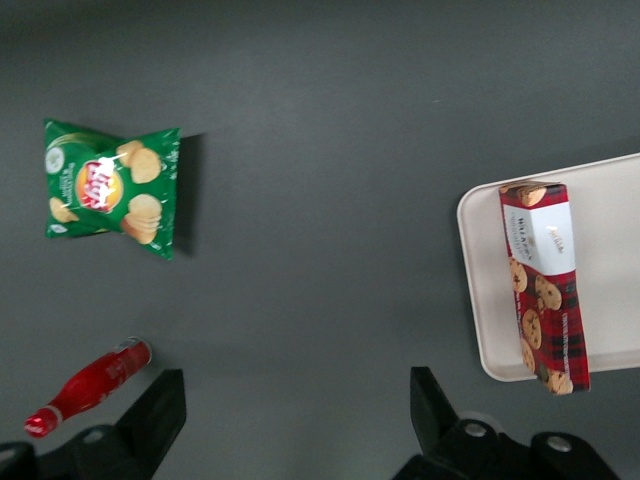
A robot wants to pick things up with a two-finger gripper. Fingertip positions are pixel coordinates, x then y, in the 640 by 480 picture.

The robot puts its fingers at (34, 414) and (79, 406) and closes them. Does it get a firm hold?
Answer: Yes

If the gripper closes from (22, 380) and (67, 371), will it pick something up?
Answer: No

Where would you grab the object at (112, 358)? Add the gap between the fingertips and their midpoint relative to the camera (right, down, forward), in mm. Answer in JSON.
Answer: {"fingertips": [[45, 393], [74, 425]], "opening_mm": 52, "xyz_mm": [-318, 199, 467]}

